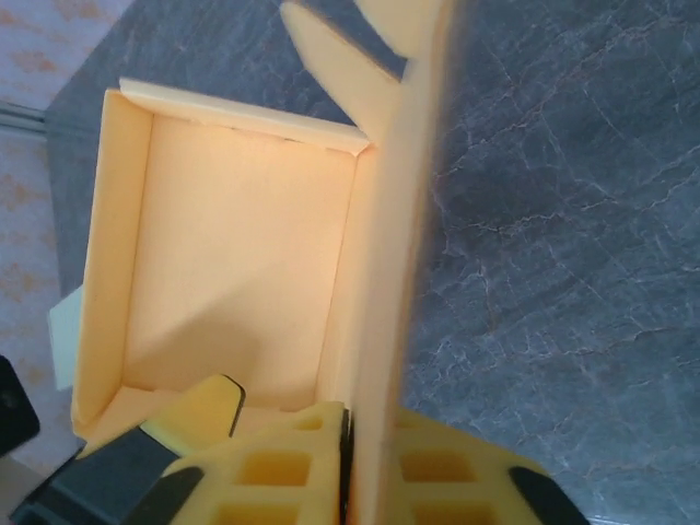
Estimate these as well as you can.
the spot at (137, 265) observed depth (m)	0.208
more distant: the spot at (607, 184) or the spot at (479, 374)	spot at (479, 374)
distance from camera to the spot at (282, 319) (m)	0.215
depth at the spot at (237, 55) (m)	0.365
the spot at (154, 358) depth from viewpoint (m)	0.215
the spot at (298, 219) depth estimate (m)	0.209
